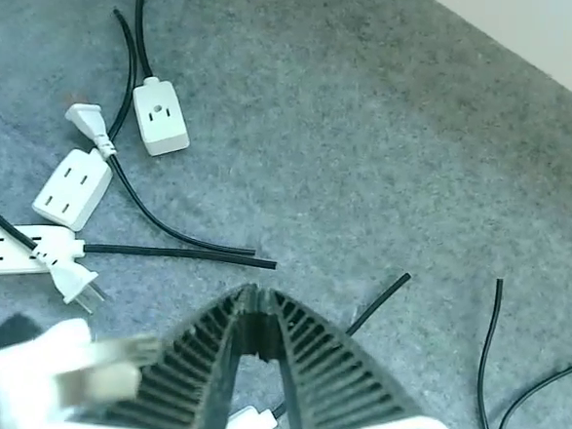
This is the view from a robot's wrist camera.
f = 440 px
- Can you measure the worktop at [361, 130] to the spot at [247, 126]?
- 9 cm.
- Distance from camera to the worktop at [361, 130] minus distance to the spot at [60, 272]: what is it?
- 6 cm.
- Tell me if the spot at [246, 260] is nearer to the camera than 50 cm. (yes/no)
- Yes.
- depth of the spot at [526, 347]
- 30 cm.
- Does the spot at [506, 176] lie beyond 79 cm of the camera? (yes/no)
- No.
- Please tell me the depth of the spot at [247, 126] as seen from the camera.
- 35 cm.
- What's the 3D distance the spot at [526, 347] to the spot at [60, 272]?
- 32 cm.
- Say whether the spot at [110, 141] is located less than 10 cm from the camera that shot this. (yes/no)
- No.
